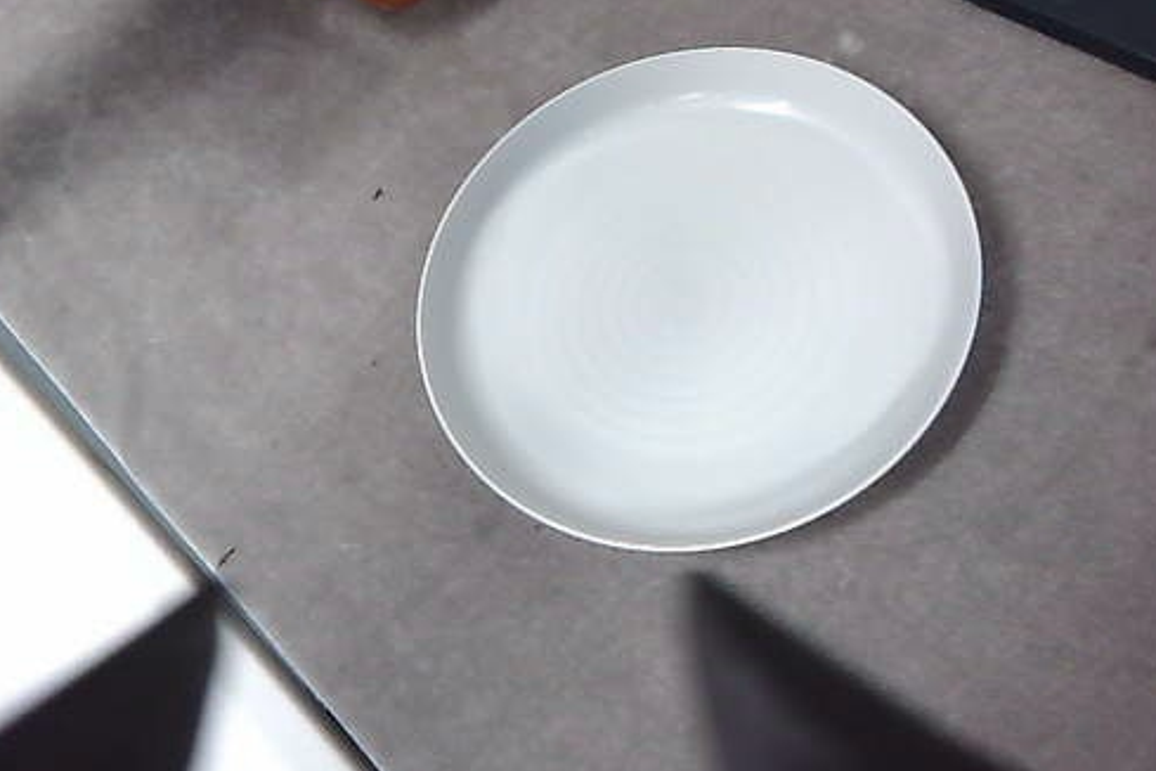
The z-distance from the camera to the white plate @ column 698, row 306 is 14.5 in.
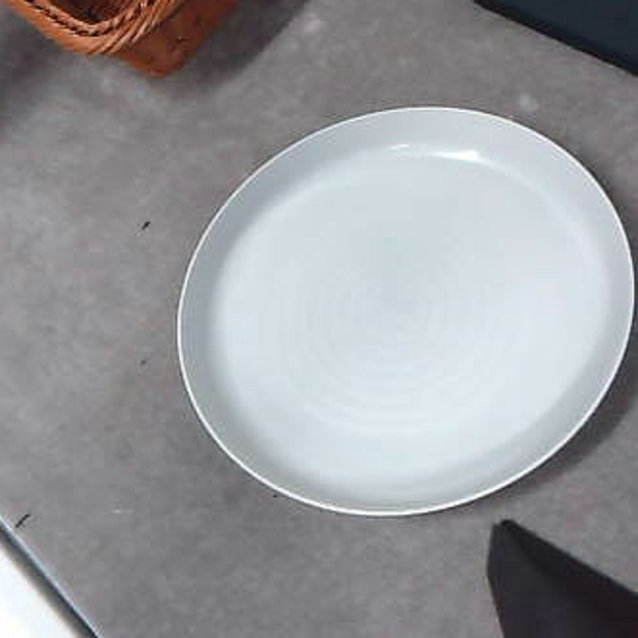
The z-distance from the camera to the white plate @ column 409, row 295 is 14.6 in.
